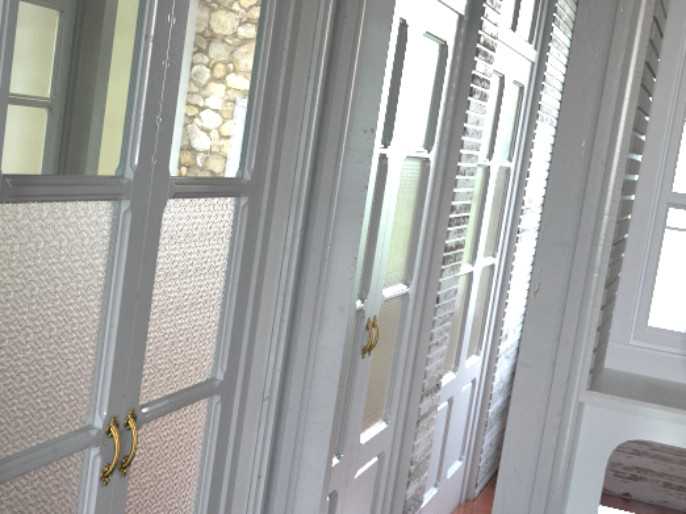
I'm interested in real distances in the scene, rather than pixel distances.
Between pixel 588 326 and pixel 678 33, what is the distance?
72cm

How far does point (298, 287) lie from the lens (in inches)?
102

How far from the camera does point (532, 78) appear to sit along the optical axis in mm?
5364

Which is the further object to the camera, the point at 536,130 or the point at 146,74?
the point at 536,130

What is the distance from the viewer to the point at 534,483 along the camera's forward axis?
8.07 feet

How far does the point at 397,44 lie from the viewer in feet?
10.6

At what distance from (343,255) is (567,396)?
56cm

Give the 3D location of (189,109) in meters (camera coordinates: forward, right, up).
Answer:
(2.04, -0.27, 0.26)

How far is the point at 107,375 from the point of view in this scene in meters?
1.89

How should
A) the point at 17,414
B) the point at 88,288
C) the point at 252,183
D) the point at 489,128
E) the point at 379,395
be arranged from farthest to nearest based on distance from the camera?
the point at 489,128 > the point at 379,395 > the point at 252,183 > the point at 88,288 > the point at 17,414

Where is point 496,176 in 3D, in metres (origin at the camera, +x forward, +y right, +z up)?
(4.97, 0.64, 0.34)

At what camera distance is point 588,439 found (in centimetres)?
263

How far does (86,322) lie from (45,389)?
0.45ft

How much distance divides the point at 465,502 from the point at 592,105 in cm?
354

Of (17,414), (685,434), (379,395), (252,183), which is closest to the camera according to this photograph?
(17,414)

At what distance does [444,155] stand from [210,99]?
74.4 inches

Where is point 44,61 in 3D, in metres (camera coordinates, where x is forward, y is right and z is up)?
(1.57, -0.41, 0.27)

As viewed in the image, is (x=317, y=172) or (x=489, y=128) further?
(x=489, y=128)

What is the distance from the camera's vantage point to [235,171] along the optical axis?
2293mm

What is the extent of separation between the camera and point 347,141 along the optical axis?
2.55 m

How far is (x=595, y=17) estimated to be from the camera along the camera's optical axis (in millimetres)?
2381

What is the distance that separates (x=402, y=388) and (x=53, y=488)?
227 cm
